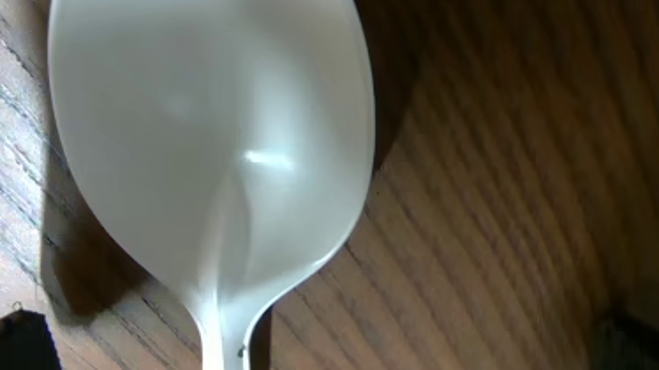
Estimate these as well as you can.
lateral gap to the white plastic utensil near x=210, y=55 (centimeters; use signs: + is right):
-1.1
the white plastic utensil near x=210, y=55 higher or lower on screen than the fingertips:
higher
